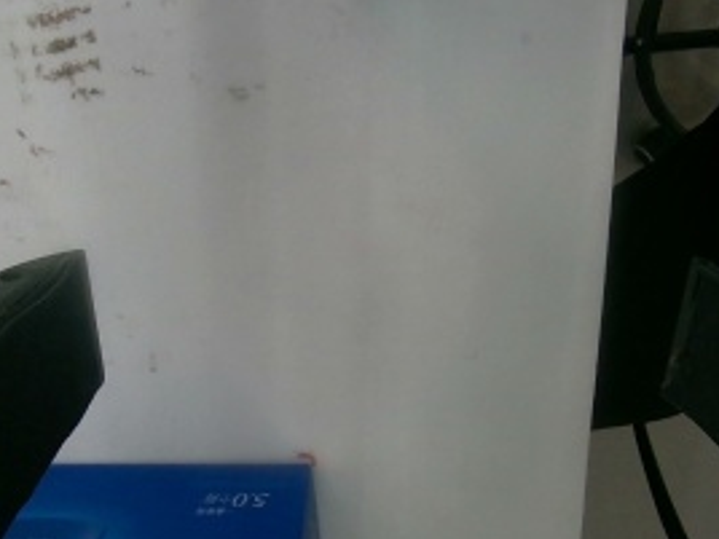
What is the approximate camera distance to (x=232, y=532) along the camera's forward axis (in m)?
0.266

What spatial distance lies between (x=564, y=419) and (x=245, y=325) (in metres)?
0.168

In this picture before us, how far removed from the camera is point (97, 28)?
0.240 meters

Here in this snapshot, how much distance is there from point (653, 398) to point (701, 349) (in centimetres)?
40.2

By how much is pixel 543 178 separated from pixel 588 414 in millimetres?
125

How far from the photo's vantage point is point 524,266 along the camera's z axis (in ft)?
0.905

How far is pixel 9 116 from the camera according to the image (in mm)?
252

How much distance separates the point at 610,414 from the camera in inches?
17.97

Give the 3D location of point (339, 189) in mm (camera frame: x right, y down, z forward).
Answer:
(-9, -37, 263)

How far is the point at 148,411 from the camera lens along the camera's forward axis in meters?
0.301

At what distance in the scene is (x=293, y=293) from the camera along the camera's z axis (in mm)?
280

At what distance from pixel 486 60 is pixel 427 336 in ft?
0.424

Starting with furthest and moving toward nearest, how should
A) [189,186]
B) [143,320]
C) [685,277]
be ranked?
[685,277]
[143,320]
[189,186]

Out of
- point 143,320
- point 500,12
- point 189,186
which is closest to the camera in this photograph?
point 500,12

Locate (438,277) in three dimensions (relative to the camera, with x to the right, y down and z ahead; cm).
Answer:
(3.7, 0.4, 27.7)

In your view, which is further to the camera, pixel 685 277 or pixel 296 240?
pixel 685 277

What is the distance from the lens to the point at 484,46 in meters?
0.244

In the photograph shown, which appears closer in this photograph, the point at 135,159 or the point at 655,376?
the point at 135,159

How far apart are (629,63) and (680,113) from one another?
0.124 m

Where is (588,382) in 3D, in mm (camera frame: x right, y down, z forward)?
(113, 55, 295)

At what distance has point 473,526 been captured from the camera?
0.325 metres

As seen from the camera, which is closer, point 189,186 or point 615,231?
point 189,186

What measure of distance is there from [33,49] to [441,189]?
0.190m
